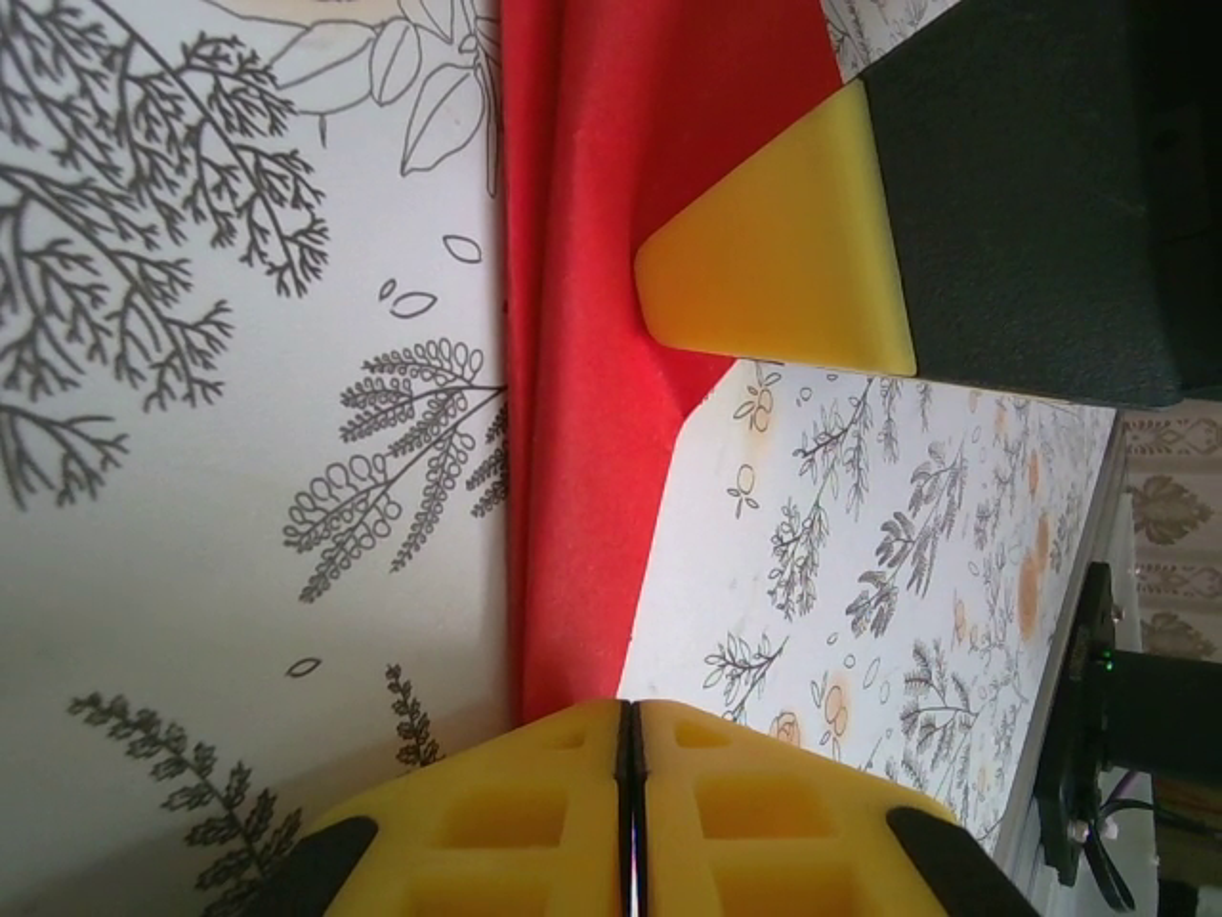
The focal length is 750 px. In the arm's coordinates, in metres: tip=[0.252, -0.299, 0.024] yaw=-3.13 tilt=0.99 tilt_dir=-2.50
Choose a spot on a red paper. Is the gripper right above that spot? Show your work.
Red paper: pixel (638, 100)
Where the gripper would land: (567, 717)
Gap right in the picture: about 0.007 m
Gap up in the picture: about 0.086 m
Picture right, in the arm's axes = (cos(yaw), sin(yaw)) = (cos(-3.13), sin(-3.13)) = (-1.000, -0.012)
Picture up, in the arm's axes = (-sin(yaw), cos(yaw)) = (0.012, -1.000)
Move = gap right * picture right + gap up * picture up = 0.007 * (-1.000, -0.012) + 0.086 * (0.012, -1.000) = (-0.006, -0.086) m
Target = tip + move = (0.252, -0.299) + (-0.006, -0.086) = (0.246, -0.385) m
Distance to move = sqrt((-0.006)^2 + (-0.086)^2) = 0.086 m
Lined up (within 0.02 m)? 0.086 >= 0.02, so no
